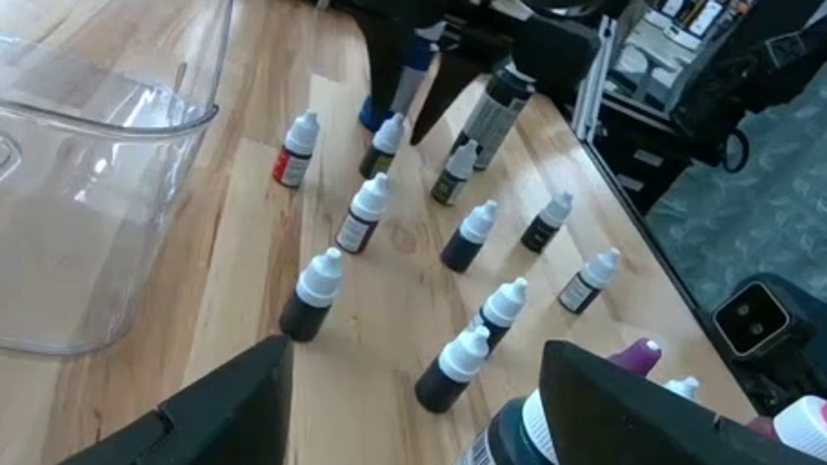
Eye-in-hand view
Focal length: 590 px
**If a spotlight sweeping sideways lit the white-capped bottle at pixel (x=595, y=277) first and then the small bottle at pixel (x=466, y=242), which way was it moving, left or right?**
left

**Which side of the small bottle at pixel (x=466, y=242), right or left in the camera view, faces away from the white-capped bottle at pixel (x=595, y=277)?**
left

